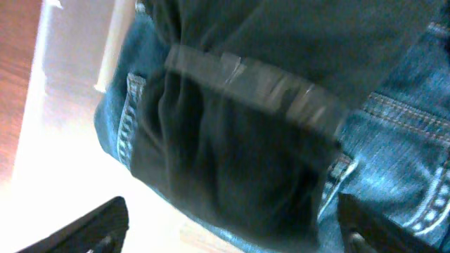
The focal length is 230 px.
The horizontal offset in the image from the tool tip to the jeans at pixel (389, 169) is 3 inches right.
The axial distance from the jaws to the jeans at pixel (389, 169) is 1 inch.
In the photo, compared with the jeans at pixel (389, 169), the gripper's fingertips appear lower.
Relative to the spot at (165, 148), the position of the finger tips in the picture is lower.
